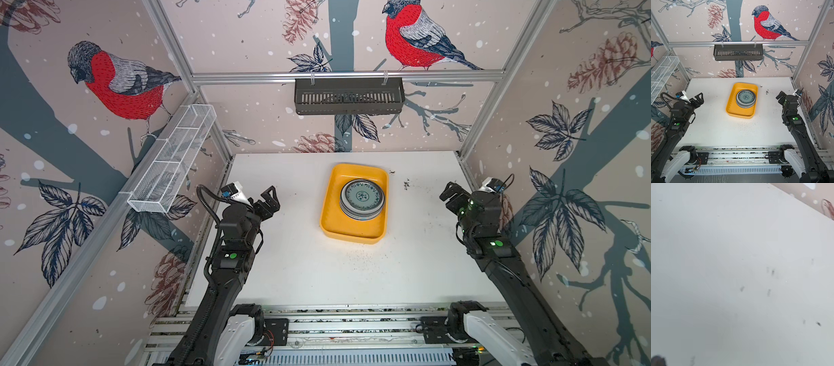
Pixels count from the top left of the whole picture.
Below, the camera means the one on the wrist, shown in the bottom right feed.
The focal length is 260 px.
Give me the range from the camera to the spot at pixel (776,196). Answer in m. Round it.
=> About 0.52 m from the camera.
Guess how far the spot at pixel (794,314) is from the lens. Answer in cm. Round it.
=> Looks like 38 cm.
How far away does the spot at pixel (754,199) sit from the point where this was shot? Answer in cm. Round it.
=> I'd say 49 cm.
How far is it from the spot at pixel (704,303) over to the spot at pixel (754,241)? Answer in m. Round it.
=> The distance is about 0.13 m.
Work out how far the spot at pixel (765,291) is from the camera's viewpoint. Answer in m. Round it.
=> Around 0.38 m.
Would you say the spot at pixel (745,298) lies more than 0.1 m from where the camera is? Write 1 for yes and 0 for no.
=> 1
